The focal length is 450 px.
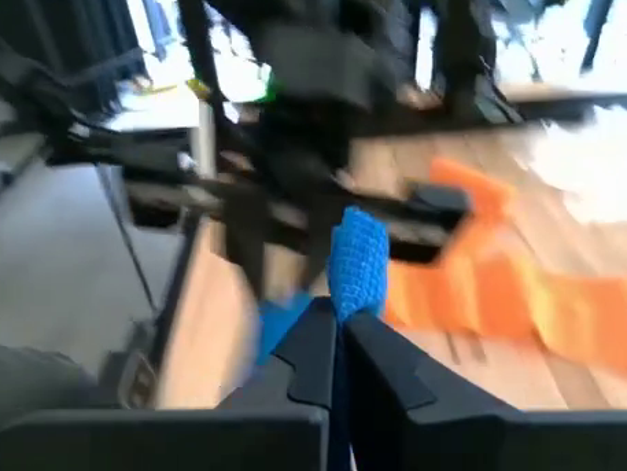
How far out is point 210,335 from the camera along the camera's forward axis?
40.1 centimetres

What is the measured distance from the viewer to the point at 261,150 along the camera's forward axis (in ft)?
0.75

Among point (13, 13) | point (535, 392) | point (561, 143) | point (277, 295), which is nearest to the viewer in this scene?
point (277, 295)

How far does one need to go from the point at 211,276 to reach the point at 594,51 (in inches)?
119.10

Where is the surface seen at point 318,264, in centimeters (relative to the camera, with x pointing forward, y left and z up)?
(21.1, -0.2, -1.4)

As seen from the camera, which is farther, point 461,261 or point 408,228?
point 461,261

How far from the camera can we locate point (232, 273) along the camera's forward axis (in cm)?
46.4

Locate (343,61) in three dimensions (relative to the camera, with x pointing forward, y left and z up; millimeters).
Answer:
(195, -13, 76)

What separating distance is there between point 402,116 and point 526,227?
0.28 meters

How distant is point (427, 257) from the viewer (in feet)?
0.85

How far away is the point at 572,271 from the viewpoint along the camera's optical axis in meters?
0.44

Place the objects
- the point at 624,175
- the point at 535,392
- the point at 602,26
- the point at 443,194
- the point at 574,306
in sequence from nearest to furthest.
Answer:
the point at 443,194
the point at 535,392
the point at 574,306
the point at 624,175
the point at 602,26

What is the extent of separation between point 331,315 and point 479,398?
3.8 cm

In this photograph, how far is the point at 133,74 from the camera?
2881mm

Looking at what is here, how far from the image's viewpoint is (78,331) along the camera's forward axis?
4.548ft

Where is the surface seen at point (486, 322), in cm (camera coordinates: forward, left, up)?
(38.9, -14.9, -7.5)

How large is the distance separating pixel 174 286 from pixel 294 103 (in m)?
0.31

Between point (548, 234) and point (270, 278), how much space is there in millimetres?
389

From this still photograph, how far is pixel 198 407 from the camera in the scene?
13.64 inches

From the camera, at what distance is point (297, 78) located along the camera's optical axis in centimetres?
19.4

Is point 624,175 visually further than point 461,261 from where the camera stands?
Yes

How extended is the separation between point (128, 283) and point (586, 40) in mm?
2815

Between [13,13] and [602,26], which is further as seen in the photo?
[602,26]
